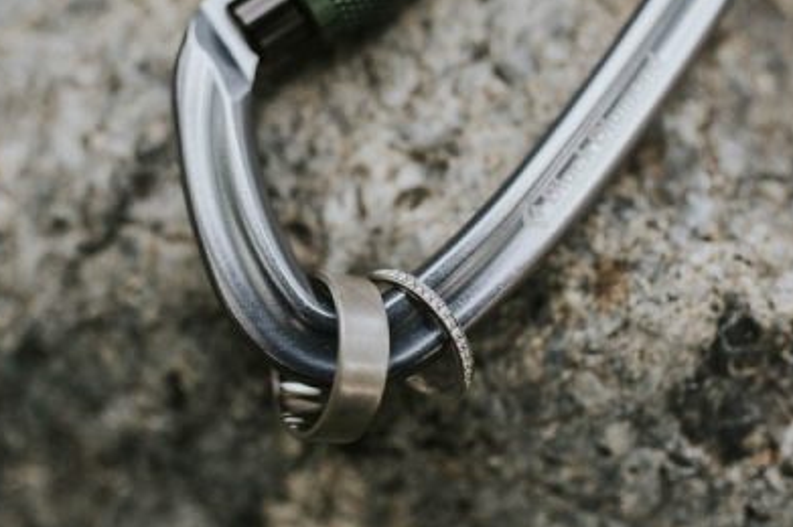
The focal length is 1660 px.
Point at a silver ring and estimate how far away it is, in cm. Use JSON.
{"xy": [349, 369], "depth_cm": 21.1}
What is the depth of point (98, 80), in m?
0.255
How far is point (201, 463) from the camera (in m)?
0.251
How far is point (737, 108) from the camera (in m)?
0.249
